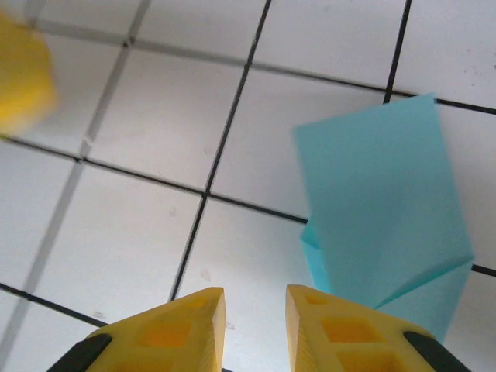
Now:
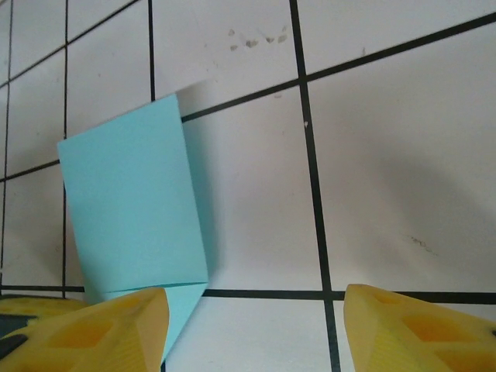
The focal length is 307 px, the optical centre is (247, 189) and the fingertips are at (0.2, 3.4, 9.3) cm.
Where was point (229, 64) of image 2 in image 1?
[489, 77]
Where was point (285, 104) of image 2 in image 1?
out of view
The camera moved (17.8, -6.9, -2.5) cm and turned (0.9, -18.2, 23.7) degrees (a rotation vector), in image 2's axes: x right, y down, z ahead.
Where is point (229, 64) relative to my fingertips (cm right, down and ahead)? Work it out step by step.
Match in image 1: (489, 77)
Lens distortion: small
With the camera's turn undone = (489, 77) rotated by (-0.9, 18.2, -23.7) degrees = (597, -99)
Shift in x = 597 - 229 = 368 px
Pixels from centre = 597 - 247 = 350 px
Depth = (focal length · move right - pixels from centre · move ahead) / shift = (307 · 17.8 - 350 · (-2.5)) / 368 = (5464.6 - (-875)) / 368 = 6339.6 / 368 = 17.2 cm
Right of the camera = (x - centre x) · depth / focal length = (229 - 247) · 17.2 / 307 = -1.0 cm
Down from the camera = (y - centre y) · depth / focal length = (64 - 189) · 17.2 / 307 = -7.0 cm
Offset = (right, down, depth) - fingertips = (-1.0, -7.0, 17.2) - (0.2, 3.4, 9.3) = (-1.2, -10.4, 7.9) cm
If I closed now, would that point be between the fingertips? no
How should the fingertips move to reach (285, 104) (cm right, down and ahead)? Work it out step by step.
Match in image 1: out of view, so can't triangulate
Estimated depth ≈ 15.1 cm
Right of the camera = (x - centre x) · depth / focal length = (285 - 247) · 15.1 / 307 = 1.9 cm
Down from the camera = (y - centre y) · depth / focal length = (104 - 189) · 15.1 / 307 = -4.2 cm
Offset = (right, down, depth) - fingertips = (1.9, -4.2, 15.1) - (0.2, 3.4, 9.3) = (1.7, -7.6, 5.8) cm
If I closed now, would that point be between the fingertips? no
